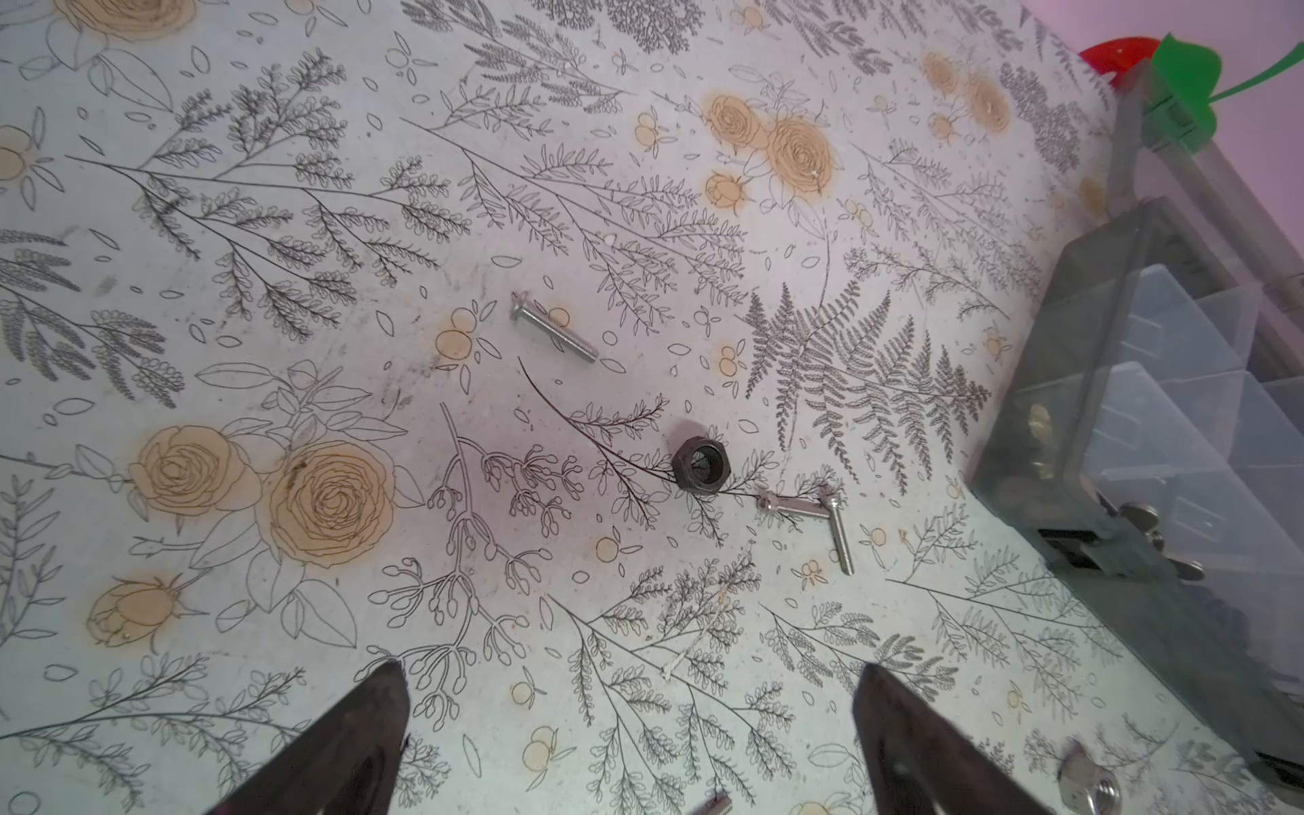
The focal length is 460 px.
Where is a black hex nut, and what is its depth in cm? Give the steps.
Pixel: (699, 462)
Edges: (672, 465), (730, 465)
Apparent size = 730 - 672 = 58 px
Actual size ≈ 2.4 cm
Distance = focal length · actual size / apparent size = 460 · 2.4 / 58 = 19.0 cm
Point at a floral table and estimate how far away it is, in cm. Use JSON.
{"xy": [211, 211], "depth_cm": 15.7}
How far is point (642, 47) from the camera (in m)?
0.22
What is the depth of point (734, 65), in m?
0.24
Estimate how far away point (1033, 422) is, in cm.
23.0
